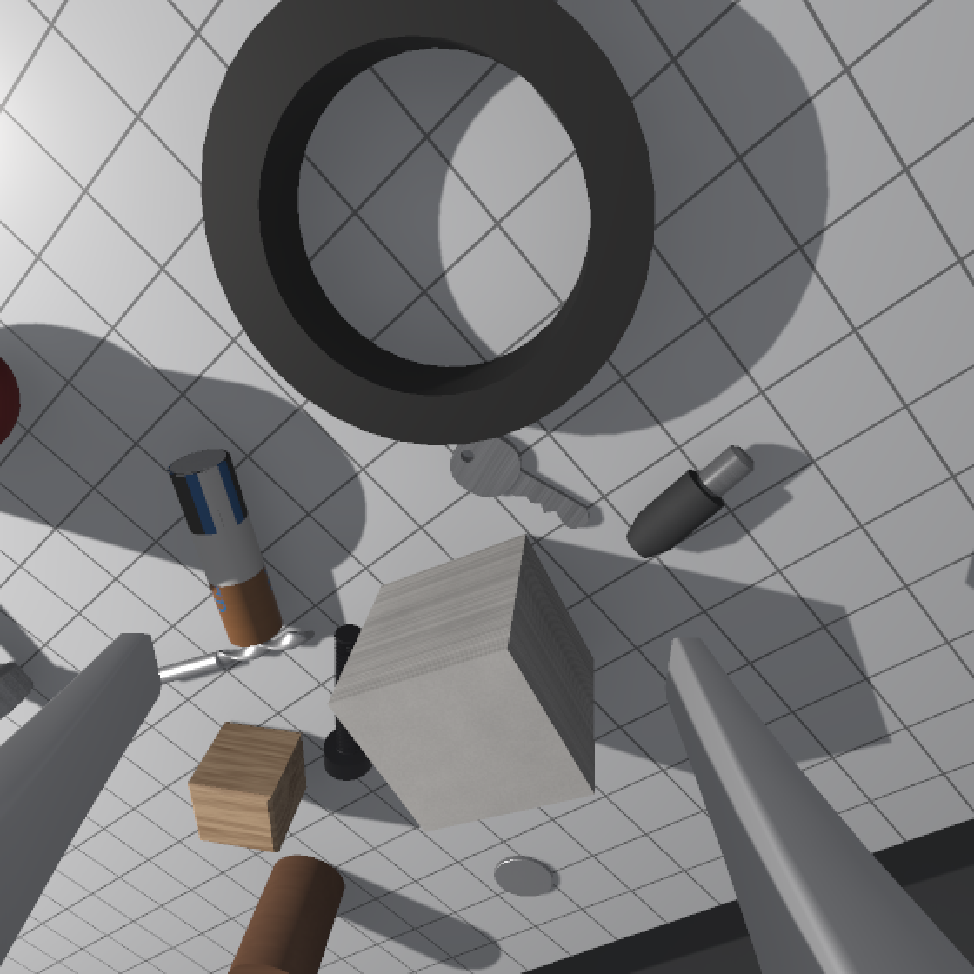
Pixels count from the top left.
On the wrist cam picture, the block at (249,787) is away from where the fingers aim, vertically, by 0.122 m down.
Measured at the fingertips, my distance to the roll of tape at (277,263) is 0.104 m.
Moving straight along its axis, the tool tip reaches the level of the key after 0.089 m.
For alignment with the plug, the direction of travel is right.
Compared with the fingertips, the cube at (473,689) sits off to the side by 0.010 m right.
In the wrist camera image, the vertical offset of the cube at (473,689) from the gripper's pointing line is 0.041 m down.
